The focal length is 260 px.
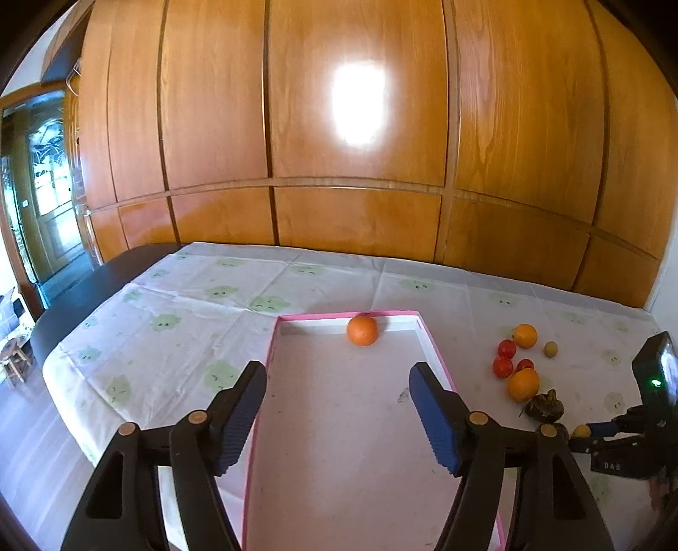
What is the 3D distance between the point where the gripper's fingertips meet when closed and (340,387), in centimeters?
14.9

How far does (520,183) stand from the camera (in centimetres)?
38.6

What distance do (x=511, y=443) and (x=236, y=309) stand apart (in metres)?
0.396

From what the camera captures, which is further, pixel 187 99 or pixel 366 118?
pixel 187 99

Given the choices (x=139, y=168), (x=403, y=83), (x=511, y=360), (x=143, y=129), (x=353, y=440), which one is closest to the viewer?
(x=353, y=440)

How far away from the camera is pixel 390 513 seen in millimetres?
151

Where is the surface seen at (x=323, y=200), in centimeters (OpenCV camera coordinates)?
(-2.9, -20.4, 53.2)

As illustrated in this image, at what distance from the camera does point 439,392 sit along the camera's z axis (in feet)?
0.284

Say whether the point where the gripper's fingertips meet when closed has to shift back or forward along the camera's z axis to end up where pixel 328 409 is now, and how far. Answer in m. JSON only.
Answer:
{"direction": "forward", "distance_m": 0.112}

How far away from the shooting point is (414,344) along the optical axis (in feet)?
1.044

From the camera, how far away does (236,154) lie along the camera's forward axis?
1.698 ft

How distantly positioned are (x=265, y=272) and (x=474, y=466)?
47.9 cm

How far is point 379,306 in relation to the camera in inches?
15.58

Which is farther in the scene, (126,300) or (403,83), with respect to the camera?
(126,300)

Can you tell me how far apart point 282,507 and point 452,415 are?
0.578 ft

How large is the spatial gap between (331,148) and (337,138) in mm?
24

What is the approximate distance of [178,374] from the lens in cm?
27.7

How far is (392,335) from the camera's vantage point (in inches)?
13.12

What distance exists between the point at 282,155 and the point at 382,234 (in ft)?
0.917

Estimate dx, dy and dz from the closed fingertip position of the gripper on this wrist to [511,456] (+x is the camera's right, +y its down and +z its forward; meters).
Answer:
(0.055, 0.016, -0.074)

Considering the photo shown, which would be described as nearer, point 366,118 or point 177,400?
point 177,400

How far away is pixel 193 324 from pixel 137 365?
0.373 feet

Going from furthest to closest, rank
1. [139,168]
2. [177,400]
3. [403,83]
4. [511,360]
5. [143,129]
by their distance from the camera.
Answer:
[139,168]
[143,129]
[403,83]
[511,360]
[177,400]

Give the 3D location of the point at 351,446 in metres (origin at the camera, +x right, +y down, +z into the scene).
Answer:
(0.013, 0.136, 0.209)

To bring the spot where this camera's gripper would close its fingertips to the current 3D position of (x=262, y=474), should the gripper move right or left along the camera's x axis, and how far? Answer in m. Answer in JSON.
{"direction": "left", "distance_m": 0.064}

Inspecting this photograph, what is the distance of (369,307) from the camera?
1.291ft

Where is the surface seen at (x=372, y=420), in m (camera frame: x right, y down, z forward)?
(0.035, 0.121, 0.231)
